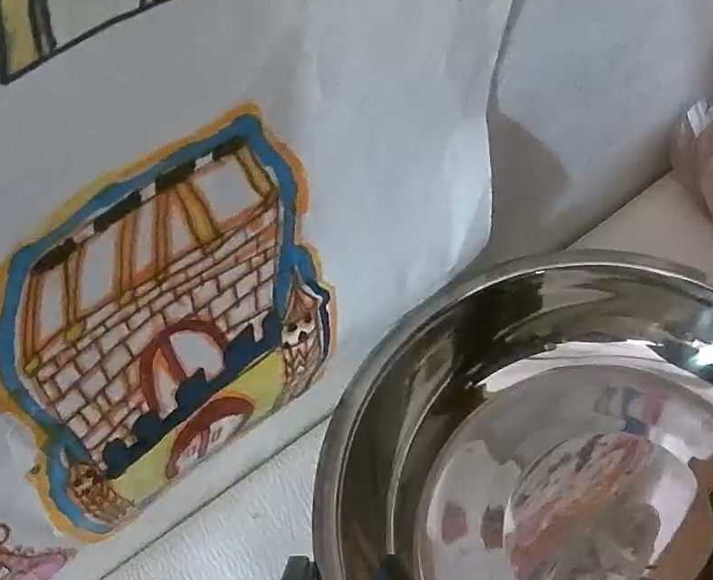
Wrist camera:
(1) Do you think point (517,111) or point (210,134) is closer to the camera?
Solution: Depth-wise, of point (517,111) and point (210,134), the nearer is point (210,134).
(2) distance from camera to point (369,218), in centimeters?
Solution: The z-distance from the camera to point (369,218) is 16.1 centimetres.
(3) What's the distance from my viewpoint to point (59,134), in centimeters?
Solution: The camera sees point (59,134) at a depth of 9.2 centimetres.
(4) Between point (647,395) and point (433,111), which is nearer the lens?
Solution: Between point (433,111) and point (647,395), the lens is nearest to point (433,111).
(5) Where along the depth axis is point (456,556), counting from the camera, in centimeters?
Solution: The estimated depth of point (456,556) from the camera is 17.3 centimetres.
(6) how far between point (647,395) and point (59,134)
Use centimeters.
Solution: The actual distance between point (647,395) and point (59,134) is close to 17.4 centimetres.
